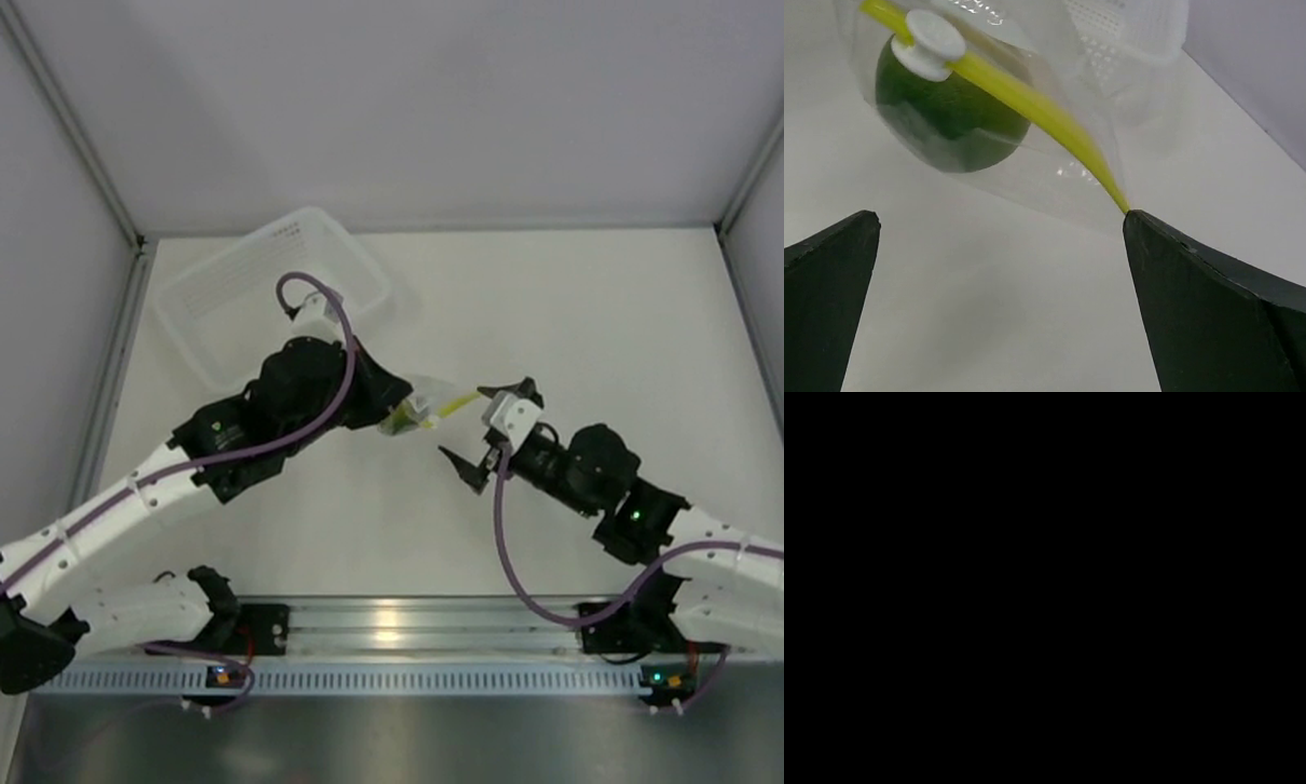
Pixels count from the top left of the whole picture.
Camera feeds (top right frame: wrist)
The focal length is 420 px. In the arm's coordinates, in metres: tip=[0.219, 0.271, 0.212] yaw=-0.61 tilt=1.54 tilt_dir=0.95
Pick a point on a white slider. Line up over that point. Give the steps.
White slider: pixel (936, 36)
Where the gripper would land: (918, 357)
Offset right in the image: about -0.035 m, after correcting for the viewing angle (in raw pixels, the point is right of the landing spot)
Offset up in the image: about 0.015 m
Image right, in the arm's axes = (cos(yaw), sin(yaw)) = (cos(-0.61), sin(-0.61)) = (0.820, -0.573)
Image up, in the arm's axes = (-sin(yaw), cos(yaw)) = (0.573, 0.820)
Move = offset right * image right + offset up * image up = -0.035 * (0.820, -0.573) + 0.015 * (0.573, 0.820) = (-0.020, 0.032) m
Goal = tip + move = (0.219, 0.271) + (-0.020, 0.032) = (0.199, 0.303) m
Distance to move = sqrt((-0.020)^2 + 0.032^2) = 0.038 m
Lined up before moving (within 0.02 m)? 0.038 >= 0.02, so no
